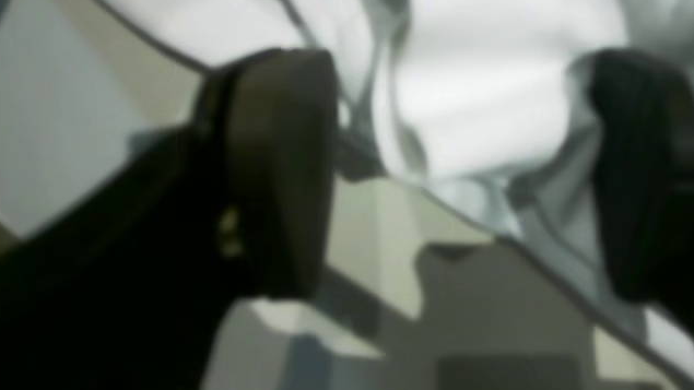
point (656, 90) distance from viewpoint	73 millimeters
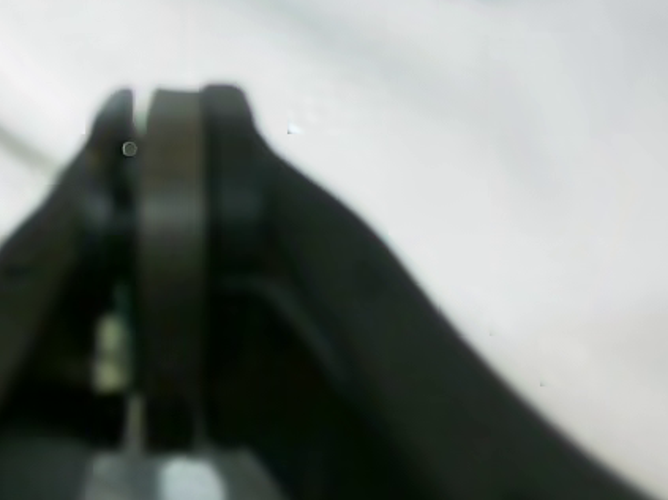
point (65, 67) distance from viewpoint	172 millimeters
